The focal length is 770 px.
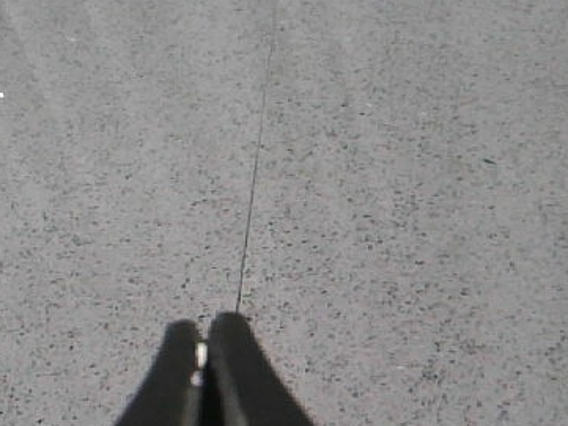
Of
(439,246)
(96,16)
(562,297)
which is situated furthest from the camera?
(96,16)

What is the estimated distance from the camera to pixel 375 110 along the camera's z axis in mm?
461

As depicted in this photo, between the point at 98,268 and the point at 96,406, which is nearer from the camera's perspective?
the point at 96,406

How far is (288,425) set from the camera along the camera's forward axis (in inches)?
3.33

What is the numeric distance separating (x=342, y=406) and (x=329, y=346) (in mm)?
30

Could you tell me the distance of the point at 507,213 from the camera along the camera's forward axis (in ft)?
1.283

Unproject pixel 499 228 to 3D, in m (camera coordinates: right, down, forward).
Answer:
(0.102, 0.007, 0.385)

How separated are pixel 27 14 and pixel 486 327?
0.446 meters

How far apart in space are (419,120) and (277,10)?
16.4 cm

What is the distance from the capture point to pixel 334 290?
371 millimetres

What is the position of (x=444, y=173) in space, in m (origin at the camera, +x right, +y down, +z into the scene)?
(0.083, -0.021, 0.416)

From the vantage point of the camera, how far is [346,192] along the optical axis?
41.6 cm

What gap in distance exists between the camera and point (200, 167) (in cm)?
44.6

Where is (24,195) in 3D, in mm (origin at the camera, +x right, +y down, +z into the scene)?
(-154, -10, 448)

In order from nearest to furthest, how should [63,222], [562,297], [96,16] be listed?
[562,297] < [63,222] < [96,16]

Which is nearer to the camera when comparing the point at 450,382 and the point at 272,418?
the point at 272,418

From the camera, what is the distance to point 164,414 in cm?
8.6

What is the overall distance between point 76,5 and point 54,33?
0.042m

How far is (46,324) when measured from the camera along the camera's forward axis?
0.376 metres

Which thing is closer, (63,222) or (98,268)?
(98,268)

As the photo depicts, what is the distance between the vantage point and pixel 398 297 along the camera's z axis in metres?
0.363

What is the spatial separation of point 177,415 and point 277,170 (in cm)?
35.3
